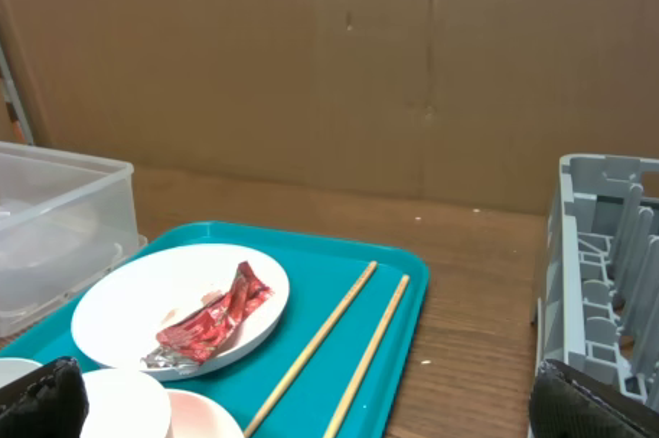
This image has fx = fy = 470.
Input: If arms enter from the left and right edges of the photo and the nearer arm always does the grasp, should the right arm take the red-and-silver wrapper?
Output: No.
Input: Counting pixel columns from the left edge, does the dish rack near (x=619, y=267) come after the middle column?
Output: Yes.
